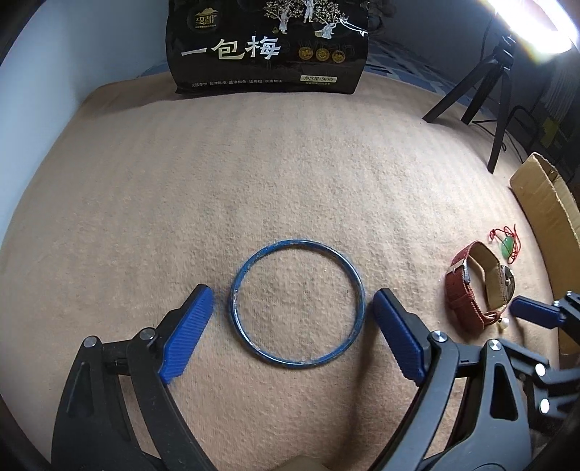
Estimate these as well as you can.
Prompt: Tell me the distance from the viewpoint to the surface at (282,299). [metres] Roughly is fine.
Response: 0.11 m.

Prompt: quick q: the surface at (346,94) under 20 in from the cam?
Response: Yep.

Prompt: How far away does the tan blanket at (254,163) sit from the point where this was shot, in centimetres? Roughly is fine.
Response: 16 cm.

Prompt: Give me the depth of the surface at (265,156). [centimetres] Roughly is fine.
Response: 17 cm.

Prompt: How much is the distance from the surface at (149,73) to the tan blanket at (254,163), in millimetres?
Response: 483 mm.

